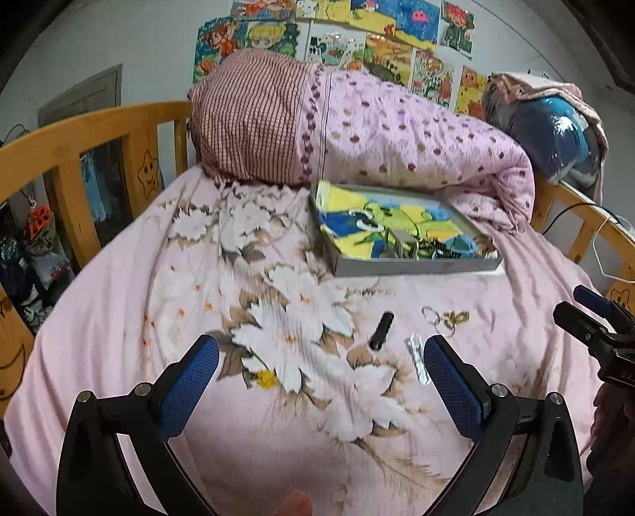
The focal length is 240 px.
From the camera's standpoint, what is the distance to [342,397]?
7.34 inches

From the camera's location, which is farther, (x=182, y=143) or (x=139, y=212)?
(x=182, y=143)

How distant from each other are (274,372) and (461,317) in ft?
0.810

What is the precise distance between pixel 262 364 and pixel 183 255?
0.630 ft

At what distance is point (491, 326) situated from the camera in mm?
271

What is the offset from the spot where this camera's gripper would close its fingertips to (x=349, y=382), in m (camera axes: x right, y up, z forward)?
(0.028, -0.067, 0.069)

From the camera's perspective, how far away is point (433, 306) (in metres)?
0.294

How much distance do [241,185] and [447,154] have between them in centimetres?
48.0

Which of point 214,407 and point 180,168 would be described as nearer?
point 214,407

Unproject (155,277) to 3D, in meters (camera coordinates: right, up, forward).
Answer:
(-0.195, -0.012, 0.244)

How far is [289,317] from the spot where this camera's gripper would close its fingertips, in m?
0.127

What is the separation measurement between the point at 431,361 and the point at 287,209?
40.3cm

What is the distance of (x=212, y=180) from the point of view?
0.503m

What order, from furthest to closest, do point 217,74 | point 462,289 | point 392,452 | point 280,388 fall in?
1. point 217,74
2. point 462,289
3. point 280,388
4. point 392,452

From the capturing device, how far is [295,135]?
447 mm

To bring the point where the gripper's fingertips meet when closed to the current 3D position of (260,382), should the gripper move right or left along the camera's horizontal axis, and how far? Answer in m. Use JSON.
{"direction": "left", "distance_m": 0.050}

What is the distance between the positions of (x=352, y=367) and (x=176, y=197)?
388 millimetres

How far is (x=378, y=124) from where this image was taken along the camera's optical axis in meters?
0.451

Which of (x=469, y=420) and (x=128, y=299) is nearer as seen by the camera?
(x=469, y=420)

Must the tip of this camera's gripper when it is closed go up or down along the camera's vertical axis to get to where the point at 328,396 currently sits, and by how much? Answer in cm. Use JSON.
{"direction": "down", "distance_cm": 7.5}

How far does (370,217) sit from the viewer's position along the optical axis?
474 mm

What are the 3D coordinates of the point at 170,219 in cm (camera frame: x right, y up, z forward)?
(-23.0, 7.5, 32.3)

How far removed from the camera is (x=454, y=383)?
2.91 inches

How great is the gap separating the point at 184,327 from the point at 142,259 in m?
0.112

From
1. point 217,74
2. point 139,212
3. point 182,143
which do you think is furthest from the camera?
point 182,143

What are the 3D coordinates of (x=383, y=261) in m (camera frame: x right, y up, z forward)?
(0.086, 0.007, 0.317)

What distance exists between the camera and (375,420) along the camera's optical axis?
0.168 meters
